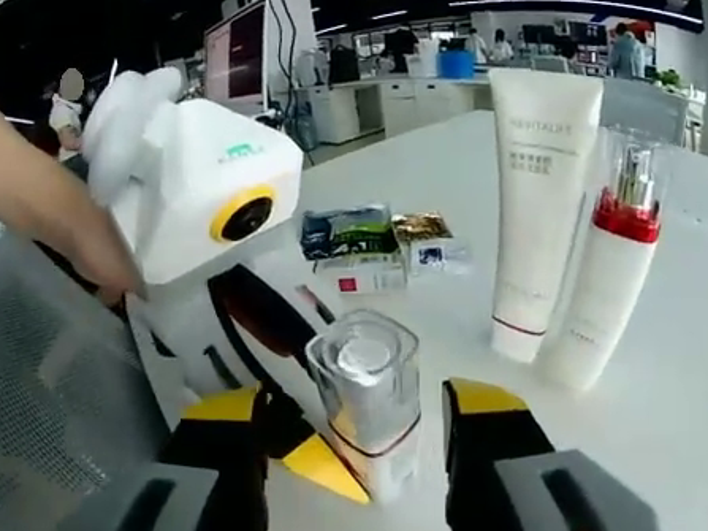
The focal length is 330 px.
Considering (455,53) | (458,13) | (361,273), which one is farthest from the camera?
(458,13)

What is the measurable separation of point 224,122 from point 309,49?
4.207m

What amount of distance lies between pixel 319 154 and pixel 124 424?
11.188ft

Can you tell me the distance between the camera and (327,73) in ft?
10.714

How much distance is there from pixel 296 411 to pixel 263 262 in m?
0.072

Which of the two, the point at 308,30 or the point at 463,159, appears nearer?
the point at 463,159

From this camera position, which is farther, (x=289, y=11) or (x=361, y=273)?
(x=289, y=11)

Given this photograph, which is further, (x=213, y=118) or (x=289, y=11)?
(x=289, y=11)

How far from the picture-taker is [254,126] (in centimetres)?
10.7

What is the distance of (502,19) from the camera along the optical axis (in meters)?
3.699

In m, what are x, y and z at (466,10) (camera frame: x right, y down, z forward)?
(1.794, -3.987, 3.896)

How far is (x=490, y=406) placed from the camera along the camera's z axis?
0.291ft

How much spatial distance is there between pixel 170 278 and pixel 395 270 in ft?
0.683

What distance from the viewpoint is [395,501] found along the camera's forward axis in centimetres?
14.8

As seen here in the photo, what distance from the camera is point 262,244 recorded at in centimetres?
15.4

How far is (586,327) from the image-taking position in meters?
0.150

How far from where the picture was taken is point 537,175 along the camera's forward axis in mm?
145

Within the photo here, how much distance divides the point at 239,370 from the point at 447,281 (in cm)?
22.1

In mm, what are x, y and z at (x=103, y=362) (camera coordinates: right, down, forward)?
(-241, 100, 247)

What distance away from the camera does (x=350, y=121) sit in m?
3.475

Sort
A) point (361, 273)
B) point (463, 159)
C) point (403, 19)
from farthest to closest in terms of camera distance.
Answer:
point (403, 19), point (463, 159), point (361, 273)

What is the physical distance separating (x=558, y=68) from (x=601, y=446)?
3463 millimetres

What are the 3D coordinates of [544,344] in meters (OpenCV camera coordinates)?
(0.131, 0.057, 0.200)
